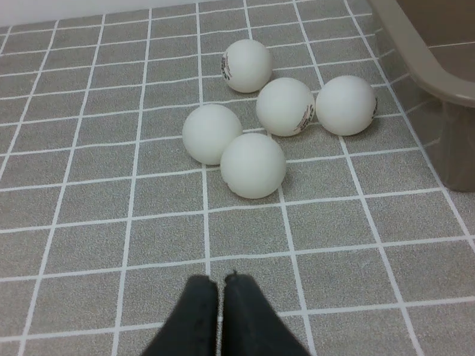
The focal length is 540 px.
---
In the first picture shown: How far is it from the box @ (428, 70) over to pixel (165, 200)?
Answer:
It comes to 16.6 centimeters.
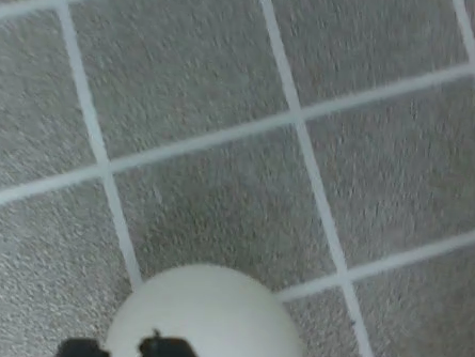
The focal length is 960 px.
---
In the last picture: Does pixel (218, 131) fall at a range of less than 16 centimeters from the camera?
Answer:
nope
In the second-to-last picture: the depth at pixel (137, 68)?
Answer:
45.7 centimeters.
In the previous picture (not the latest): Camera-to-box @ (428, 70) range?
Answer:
Its depth is about 27.1 centimeters.
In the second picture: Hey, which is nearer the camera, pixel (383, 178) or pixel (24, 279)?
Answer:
I'd say pixel (24, 279).
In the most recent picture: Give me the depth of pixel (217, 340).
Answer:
Roughly 19.3 centimeters from the viewpoint.
